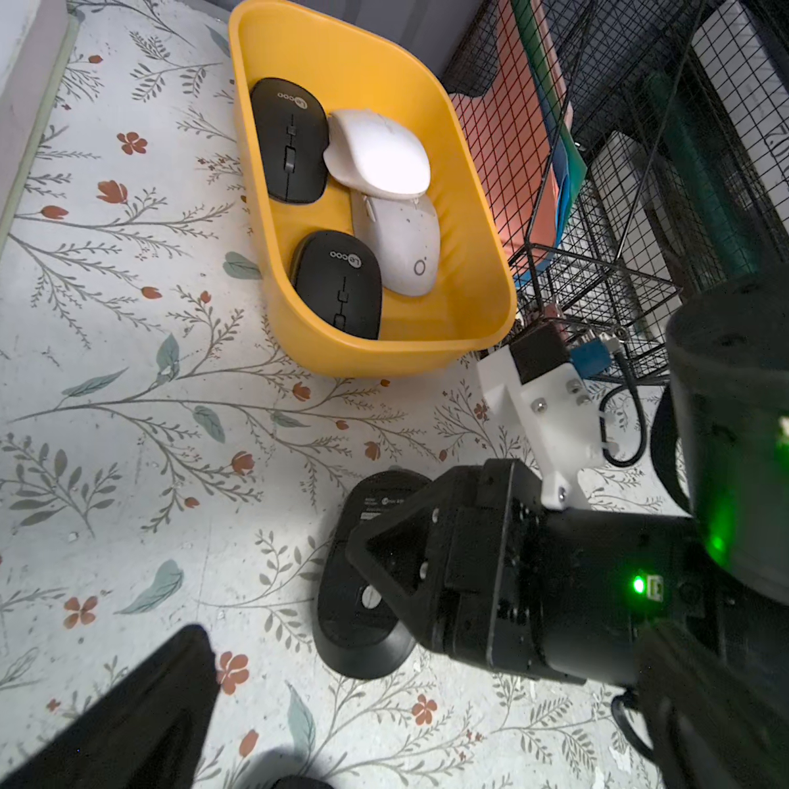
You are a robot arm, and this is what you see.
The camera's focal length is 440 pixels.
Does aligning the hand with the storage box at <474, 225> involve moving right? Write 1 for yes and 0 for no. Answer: 1
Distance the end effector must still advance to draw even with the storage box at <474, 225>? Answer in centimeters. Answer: 27.0
